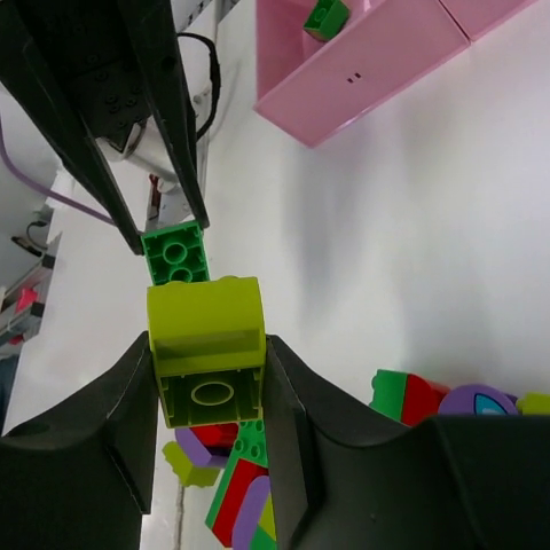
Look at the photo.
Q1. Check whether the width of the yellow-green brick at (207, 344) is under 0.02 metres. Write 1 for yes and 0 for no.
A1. 0

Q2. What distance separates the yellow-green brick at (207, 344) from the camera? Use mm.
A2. About 122 millimetres.

